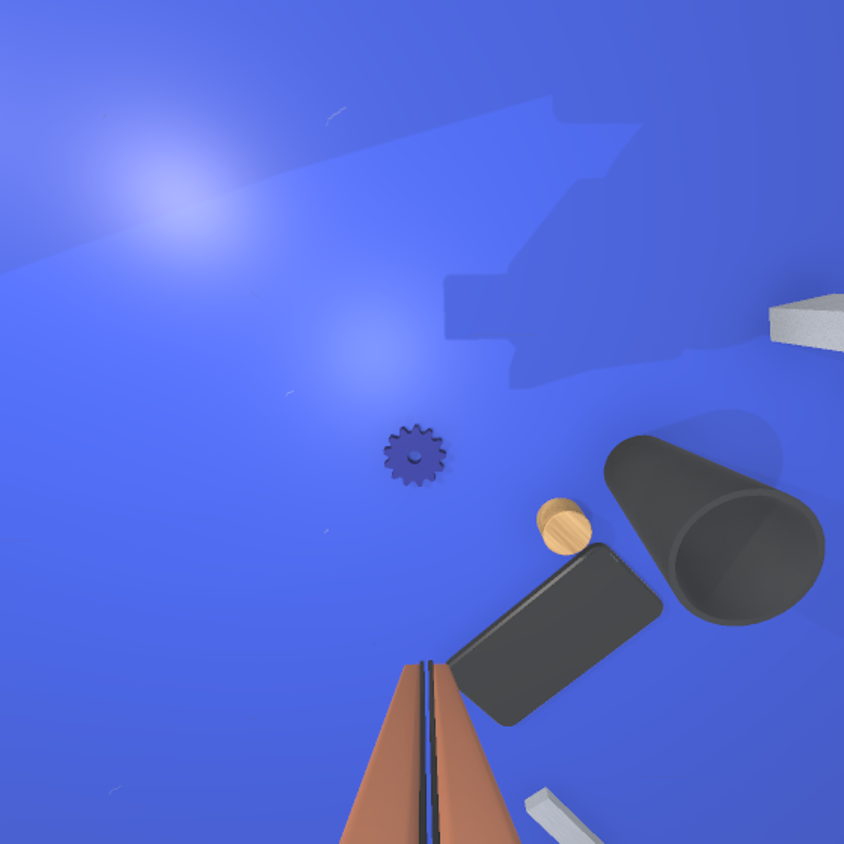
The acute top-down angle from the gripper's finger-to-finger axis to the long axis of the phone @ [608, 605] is 44 degrees.
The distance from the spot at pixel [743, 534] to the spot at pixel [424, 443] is 7 inches.
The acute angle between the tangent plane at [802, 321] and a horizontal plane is 90 degrees.
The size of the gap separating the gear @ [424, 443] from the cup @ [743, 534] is 4 inches.
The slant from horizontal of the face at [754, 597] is 85 degrees.
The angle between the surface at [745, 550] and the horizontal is 85 degrees.
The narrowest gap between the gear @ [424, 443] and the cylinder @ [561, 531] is 3 inches.
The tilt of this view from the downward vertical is 15 degrees.
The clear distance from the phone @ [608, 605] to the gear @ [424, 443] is 4 inches.
